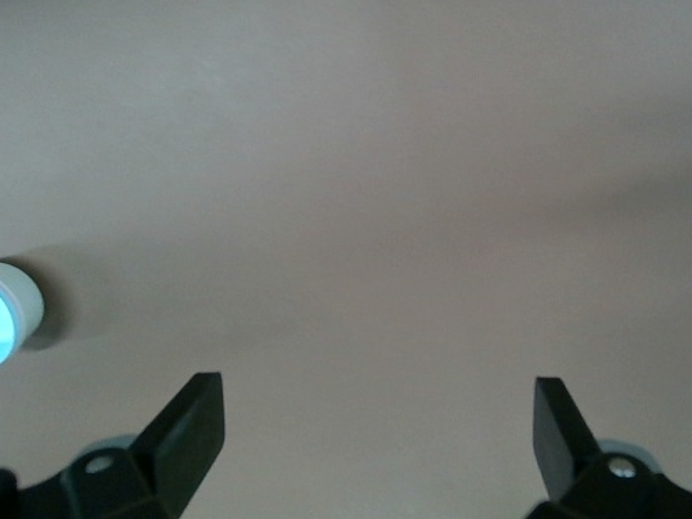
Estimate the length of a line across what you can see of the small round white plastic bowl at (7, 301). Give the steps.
Physical size ≈ 10.5 cm
Edges: (8, 265), (8, 359)
Apparent size = 359 - 265 = 94 px
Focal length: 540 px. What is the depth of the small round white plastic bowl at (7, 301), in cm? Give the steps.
Distance = focal length × physical size / apparent size = 540 × 10.5 / 94 = 60.3 cm
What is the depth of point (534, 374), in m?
0.603
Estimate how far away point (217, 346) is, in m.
0.631
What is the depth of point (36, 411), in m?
0.674
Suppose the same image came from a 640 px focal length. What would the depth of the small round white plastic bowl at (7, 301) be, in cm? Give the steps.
Distance = focal length × physical size / apparent size = 640 × 10.5 / 94 = 71.5 cm
